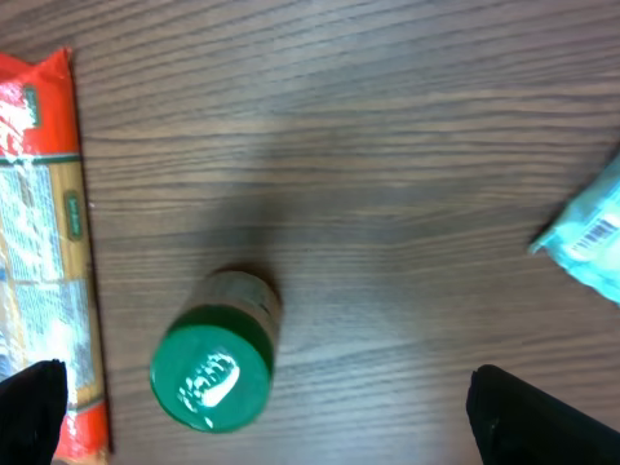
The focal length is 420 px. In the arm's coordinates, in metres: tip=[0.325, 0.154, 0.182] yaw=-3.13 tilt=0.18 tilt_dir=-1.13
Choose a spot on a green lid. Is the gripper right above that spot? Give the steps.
Green lid: pixel (212, 366)
Spot straight below the gripper: (294, 210)
Error right in the image: about -0.037 m
Error up in the image: about -0.061 m
Image right, in the arm's axes = (cos(yaw), sin(yaw)) = (cos(-3.13), sin(-3.13)) = (-1.000, -0.012)
Image up, in the arm's axes = (-sin(yaw), cos(yaw)) = (0.012, -1.000)
Move = error right * image right + error up * image up = -0.037 * (-1.000, -0.012) + (-0.061) * (0.012, -1.000) = (0.036, 0.061) m
Goal = tip + move = (0.325, 0.154) + (0.036, 0.061) = (0.361, 0.215) m
Distance to move = sqrt(0.036^2 + 0.061^2) = 0.071 m
Lined up (within 0.02 m)? 0.071 >= 0.02, so no
